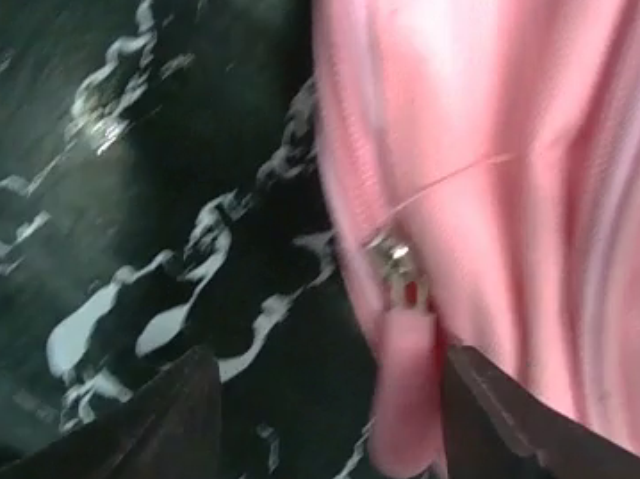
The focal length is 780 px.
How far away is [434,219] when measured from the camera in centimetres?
13.5

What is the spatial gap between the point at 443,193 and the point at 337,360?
67 mm

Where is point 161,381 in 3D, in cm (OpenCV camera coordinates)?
(-2.5, 2.3, 12.2)

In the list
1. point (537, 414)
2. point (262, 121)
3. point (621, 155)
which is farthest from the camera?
point (262, 121)

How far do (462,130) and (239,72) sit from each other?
0.178ft

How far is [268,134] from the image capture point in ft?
0.556

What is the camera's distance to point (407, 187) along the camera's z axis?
0.135 meters

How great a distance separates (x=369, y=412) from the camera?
0.193 metres

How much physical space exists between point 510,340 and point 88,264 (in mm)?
95

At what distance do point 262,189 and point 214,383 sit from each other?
0.161 ft

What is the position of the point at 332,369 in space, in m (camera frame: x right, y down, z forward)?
(0.003, 0.032, 0.189)

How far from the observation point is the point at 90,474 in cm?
8.4

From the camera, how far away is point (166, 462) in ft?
0.333

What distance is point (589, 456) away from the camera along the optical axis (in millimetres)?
86

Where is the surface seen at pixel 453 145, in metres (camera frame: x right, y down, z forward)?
(0.023, -0.016, 0.134)

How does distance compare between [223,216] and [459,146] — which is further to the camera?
[223,216]

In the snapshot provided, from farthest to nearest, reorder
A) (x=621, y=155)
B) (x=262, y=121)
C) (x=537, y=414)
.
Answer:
(x=262, y=121) > (x=621, y=155) > (x=537, y=414)

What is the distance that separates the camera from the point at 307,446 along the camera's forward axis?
19.5 cm

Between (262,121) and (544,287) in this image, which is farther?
(262,121)

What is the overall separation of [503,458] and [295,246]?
9.3cm

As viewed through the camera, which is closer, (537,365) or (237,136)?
(537,365)

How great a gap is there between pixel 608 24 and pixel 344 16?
4.2cm

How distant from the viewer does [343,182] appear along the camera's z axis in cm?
13.6
